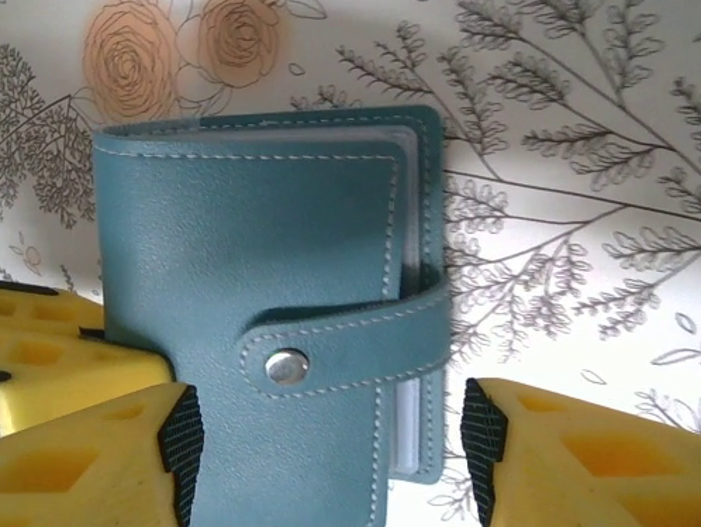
Input: i need the depth for the strap
A. 22 mm
B. 123 mm
C. 39 mm
D. 69 mm
Output: B
Input: Measure longest side of the strap.
A. 27 mm
B. 49 mm
C. 15 mm
Output: B
